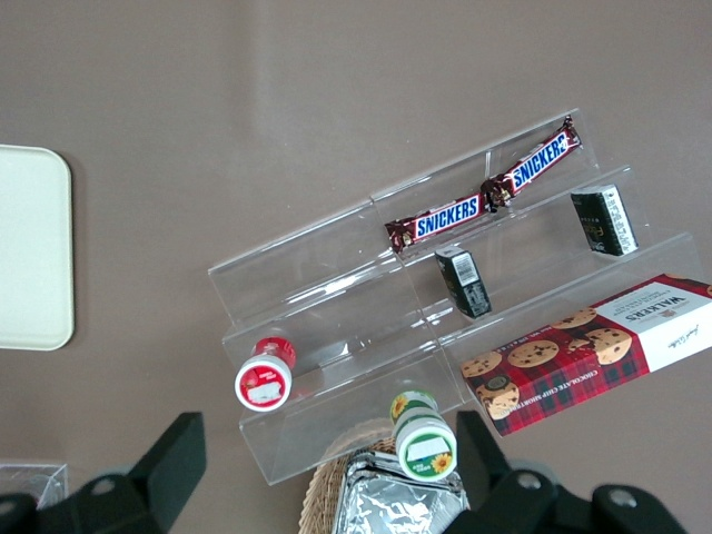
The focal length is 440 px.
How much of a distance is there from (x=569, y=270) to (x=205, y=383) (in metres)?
0.514

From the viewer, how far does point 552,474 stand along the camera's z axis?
2.085ft

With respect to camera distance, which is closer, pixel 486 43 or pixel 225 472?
pixel 486 43

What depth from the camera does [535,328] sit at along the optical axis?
50.0 cm

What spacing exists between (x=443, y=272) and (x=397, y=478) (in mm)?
249

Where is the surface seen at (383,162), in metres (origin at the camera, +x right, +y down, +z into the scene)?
(0.027, -0.131, 0.574)

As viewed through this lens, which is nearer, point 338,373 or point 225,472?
point 338,373

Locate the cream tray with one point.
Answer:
(33, 245)

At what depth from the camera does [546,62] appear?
0.571m

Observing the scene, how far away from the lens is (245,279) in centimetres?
57.9

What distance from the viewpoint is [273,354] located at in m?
0.431

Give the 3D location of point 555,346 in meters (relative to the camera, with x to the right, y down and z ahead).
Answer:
(0.176, 0.075, 0.403)

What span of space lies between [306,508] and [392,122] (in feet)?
1.613

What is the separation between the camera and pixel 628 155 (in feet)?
1.940

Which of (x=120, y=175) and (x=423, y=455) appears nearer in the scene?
(x=423, y=455)

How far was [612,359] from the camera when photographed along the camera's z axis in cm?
37.7

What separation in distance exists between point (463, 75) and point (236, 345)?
0.450 m

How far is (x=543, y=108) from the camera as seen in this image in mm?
579
